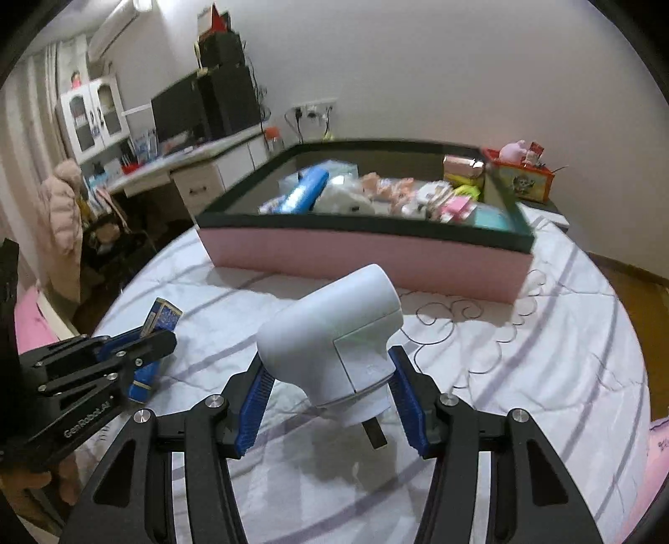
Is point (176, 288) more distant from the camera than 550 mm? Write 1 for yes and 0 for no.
0
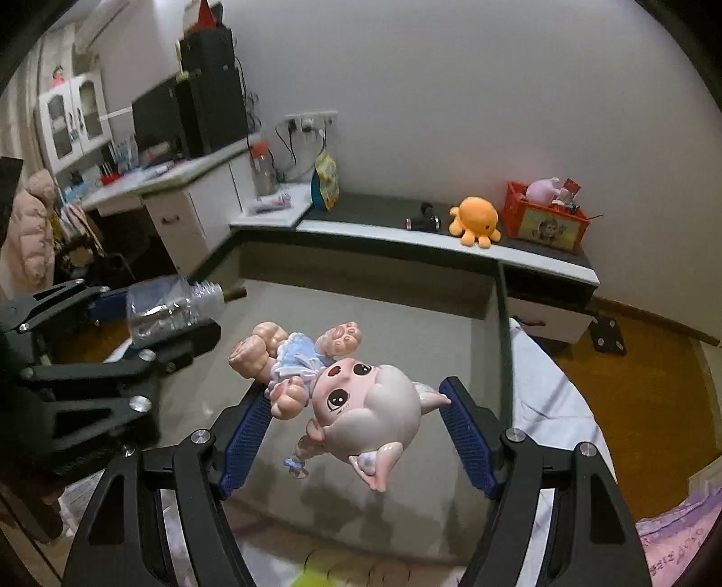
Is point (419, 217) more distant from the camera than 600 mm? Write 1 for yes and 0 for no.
1
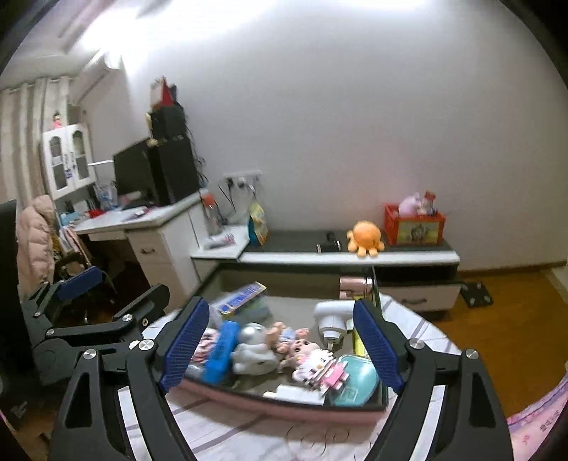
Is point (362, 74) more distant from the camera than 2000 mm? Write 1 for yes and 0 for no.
0
